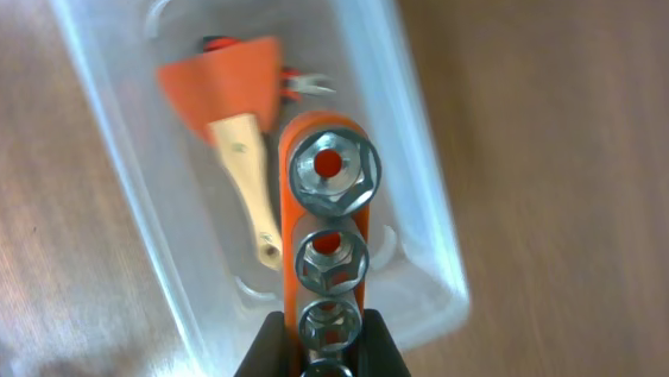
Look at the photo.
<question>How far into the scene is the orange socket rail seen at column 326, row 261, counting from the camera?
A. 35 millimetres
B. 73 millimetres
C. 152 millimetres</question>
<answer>B</answer>
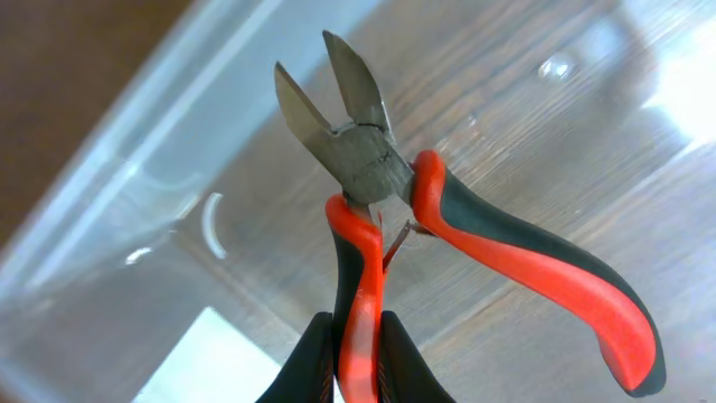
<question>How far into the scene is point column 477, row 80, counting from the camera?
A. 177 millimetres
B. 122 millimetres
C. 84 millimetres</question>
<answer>A</answer>
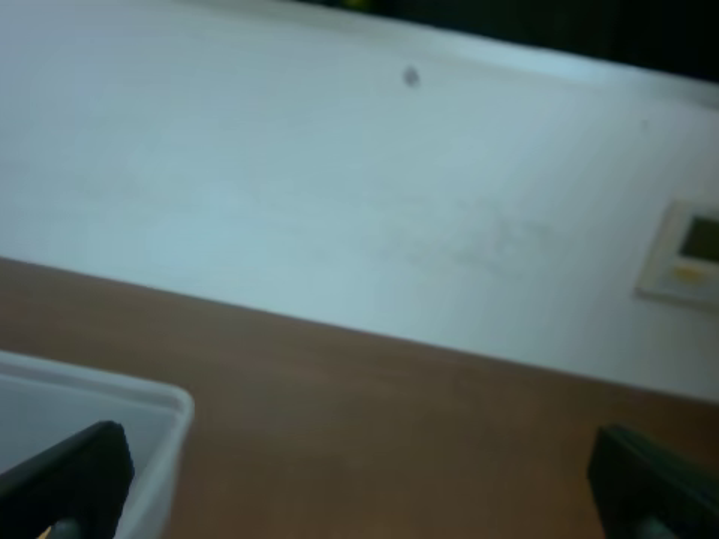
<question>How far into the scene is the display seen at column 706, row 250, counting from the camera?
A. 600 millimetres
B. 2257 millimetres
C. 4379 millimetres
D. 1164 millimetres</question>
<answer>A</answer>
